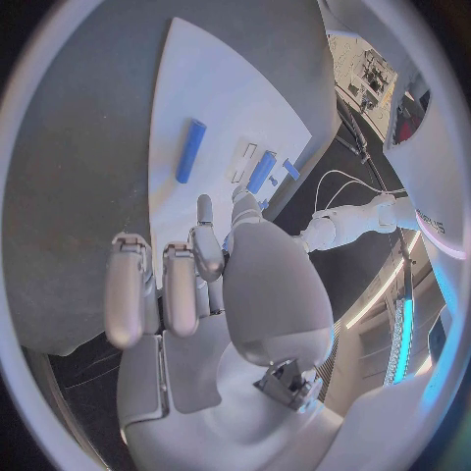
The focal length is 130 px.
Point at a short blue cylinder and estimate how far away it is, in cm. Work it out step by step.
Pixel: (196, 130)
Edge pixels: (179, 181), (199, 122)
Apparent size = sqrt((199 - 179)^2 + (181 - 122)^2) = 62 px
Real size ≈ 4.9 cm
Depth = focal length * real size / apparent size = 130 * 4.9 / 62 = 10.3 cm
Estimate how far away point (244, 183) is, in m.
0.208
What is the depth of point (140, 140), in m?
0.083
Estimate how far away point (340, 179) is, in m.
0.576
